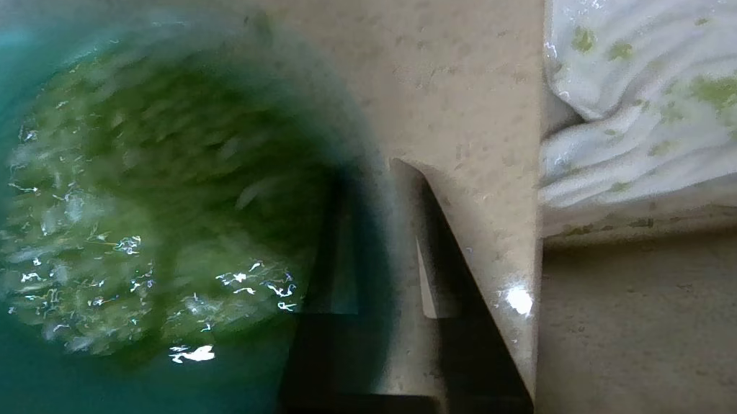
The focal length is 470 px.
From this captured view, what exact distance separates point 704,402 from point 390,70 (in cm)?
27.0

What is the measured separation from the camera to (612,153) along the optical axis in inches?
12.61

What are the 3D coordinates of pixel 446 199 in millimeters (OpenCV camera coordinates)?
(21, -2, 129)

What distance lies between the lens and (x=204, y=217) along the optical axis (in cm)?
11.5

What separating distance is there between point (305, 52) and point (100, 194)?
0.063 m

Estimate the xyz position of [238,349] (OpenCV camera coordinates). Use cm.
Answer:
(-3.5, 3.8, 12.3)

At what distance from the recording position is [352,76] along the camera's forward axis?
115mm

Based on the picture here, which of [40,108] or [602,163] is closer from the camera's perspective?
[40,108]

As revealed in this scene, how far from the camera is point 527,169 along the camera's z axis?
0.129 metres

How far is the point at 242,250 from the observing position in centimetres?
11.6

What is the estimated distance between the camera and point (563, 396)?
0.920 ft

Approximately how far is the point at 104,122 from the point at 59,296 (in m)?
0.047

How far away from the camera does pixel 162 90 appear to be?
109 mm

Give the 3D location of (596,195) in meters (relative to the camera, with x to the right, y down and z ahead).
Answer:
(0.155, -0.008, 0.328)

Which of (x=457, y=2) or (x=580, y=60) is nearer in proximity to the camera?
(x=457, y=2)

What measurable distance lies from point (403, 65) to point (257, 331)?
78 millimetres

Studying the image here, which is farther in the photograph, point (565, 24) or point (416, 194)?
point (565, 24)

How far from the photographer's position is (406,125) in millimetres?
121

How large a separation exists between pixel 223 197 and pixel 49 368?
64 millimetres

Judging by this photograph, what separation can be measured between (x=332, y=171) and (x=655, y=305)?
306mm

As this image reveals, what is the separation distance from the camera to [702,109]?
32.0cm
